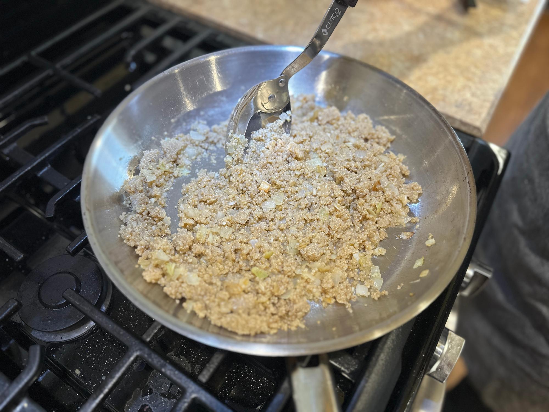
> camera to the cooked quinoa distance pls
Use cm. A rough figure will do. Leave out the unit.
43
> What distance is the stove control knob located at (445, 355) from the camera at? Use cm. A rough figure will do. Leave out the unit.
39
> Is the stove burner less than 59 cm from the camera? Yes or no?
Yes.
> Quick check: how far is the spot at pixel (264, 223) from the stove burner located at (52, 301)? Use cm. A rough figure will do. Leave out the unit.
18
> depth of the spot at pixel (389, 166)
Use cm. A rough figure will do. Leave out the unit.
46
> does the spot at pixel (173, 237) exceed 30 cm in distance from the camera
Yes or no?
Yes.
